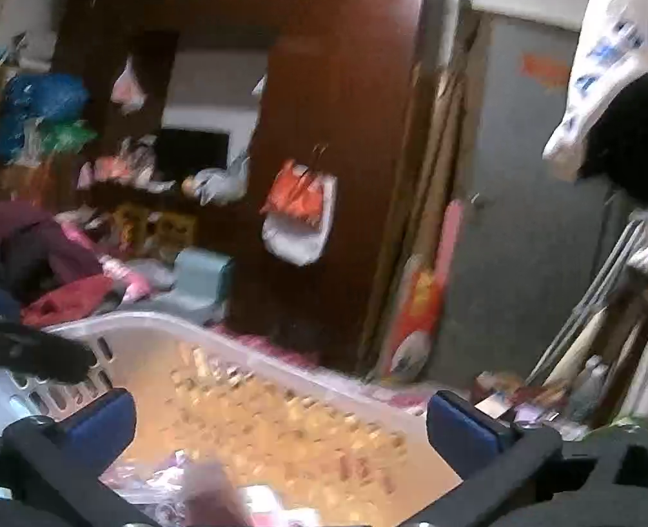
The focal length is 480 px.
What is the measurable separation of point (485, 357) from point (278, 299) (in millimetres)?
1169

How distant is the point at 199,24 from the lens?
8.402 ft

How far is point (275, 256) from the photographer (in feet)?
8.26

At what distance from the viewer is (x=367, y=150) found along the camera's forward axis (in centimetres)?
230.6

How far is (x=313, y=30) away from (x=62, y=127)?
67.97 inches

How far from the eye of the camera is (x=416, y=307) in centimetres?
246.3

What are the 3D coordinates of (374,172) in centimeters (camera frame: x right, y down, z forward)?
(25.0, -44.0, 230.5)

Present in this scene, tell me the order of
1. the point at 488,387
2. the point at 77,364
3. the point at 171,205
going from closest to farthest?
the point at 77,364 < the point at 488,387 < the point at 171,205

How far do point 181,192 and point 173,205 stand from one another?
3.64 inches

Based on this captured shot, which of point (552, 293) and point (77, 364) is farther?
point (552, 293)

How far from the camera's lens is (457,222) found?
2515 millimetres

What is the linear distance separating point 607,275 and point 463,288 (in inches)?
40.98

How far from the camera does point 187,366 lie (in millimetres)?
366

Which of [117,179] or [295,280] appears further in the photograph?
[117,179]

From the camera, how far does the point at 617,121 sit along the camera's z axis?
0.86 m

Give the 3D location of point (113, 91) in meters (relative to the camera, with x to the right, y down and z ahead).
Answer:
(-1.379, -1.160, 2.850)

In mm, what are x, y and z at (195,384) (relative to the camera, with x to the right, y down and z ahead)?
(-100, 95, 362)

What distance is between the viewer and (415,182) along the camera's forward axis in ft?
8.23

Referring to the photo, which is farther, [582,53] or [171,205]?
[171,205]

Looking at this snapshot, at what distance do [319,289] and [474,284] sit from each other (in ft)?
2.74

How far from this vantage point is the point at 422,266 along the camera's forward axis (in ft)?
8.29

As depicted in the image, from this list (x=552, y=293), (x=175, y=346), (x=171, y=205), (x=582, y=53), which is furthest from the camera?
(x=171, y=205)

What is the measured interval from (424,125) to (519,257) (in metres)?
0.86
